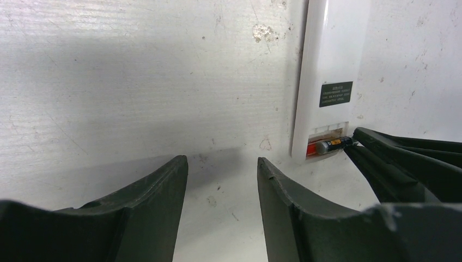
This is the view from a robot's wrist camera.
fingers to the dark battery how far
I need it in millimetres. Reply in plain English.

I'd put it at 94 millimeters.

